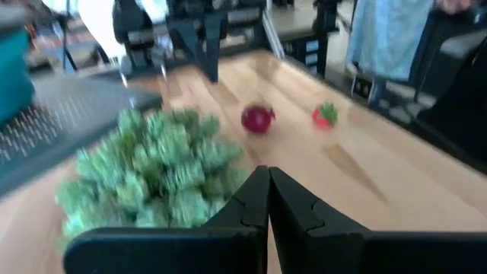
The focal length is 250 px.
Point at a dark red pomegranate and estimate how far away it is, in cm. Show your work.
Position in the image: (257, 114)
Opposite edges: (244, 110), (269, 125)
Apparent size = √((269 − 244)² + (125 − 110)²) = 29 px
Real size ≈ 4.8 cm
Depth = focal length × real size ÷ apparent size = 250 × 4.8 ÷ 29 = 41.4 cm
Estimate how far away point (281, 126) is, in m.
0.436
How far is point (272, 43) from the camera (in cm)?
77.7
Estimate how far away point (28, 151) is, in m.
0.185
